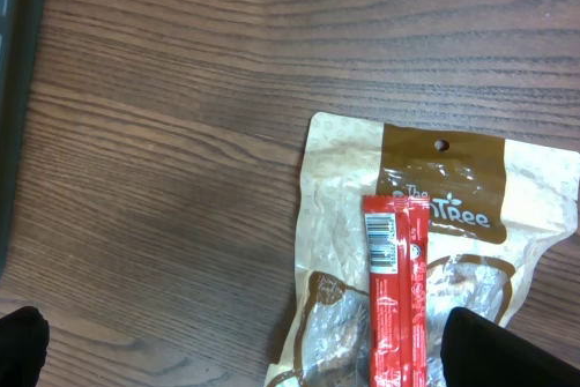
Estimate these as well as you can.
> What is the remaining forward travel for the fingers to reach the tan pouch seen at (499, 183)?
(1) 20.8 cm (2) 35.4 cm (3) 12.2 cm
3
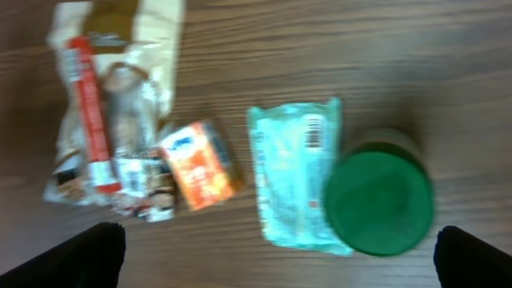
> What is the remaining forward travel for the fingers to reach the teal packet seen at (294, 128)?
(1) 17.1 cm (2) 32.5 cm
1
